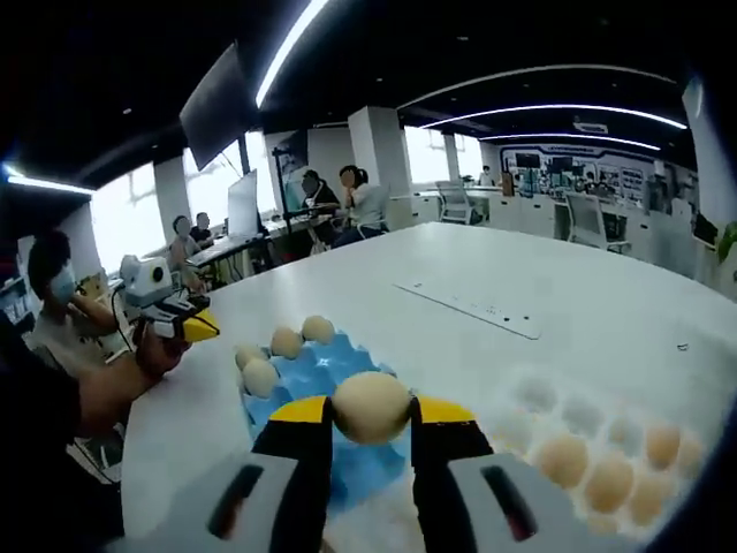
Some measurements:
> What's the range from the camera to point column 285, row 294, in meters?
0.544 m
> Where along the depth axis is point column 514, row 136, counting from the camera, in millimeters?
4763 mm
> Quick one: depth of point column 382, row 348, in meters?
0.313 m
